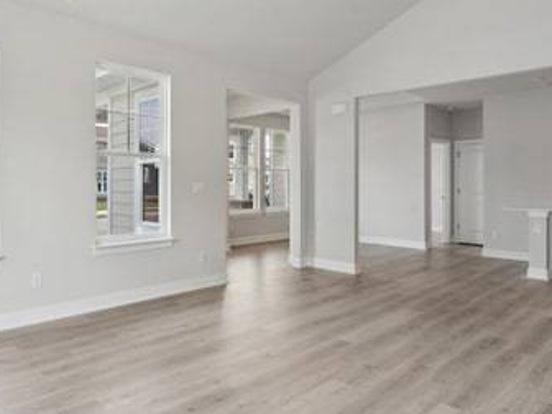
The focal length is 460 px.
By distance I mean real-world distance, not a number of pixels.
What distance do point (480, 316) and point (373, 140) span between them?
5649mm

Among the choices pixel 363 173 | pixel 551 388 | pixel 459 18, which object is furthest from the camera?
pixel 363 173

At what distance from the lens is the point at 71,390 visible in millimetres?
2799

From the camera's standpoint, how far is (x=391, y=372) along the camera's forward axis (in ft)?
11.1

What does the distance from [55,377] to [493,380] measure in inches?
115

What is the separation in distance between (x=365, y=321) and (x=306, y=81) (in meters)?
3.94

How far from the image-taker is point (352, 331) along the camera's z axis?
166 inches

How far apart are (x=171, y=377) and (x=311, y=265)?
4.33 m

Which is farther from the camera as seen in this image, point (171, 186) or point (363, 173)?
point (363, 173)

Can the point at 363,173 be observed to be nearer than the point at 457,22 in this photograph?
No

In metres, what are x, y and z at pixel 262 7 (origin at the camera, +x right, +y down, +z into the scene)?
(-0.17, -2.19, 4.87)

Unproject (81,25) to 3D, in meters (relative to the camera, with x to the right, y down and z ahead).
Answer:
(-1.91, -1.78, 4.13)

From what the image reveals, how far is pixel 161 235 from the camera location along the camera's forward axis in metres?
5.20

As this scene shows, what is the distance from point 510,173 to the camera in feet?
27.7

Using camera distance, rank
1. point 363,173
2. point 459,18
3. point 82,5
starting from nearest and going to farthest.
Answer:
1. point 82,5
2. point 459,18
3. point 363,173

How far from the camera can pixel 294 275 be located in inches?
257

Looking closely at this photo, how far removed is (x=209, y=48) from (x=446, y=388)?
13.7 ft

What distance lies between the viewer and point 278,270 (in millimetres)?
6855

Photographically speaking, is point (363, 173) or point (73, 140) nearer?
point (73, 140)

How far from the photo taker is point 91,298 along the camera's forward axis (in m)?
4.43

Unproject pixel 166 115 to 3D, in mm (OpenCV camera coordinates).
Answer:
(-1280, -1058, 5076)

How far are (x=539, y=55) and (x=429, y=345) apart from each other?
341 centimetres

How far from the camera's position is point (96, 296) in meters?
4.47
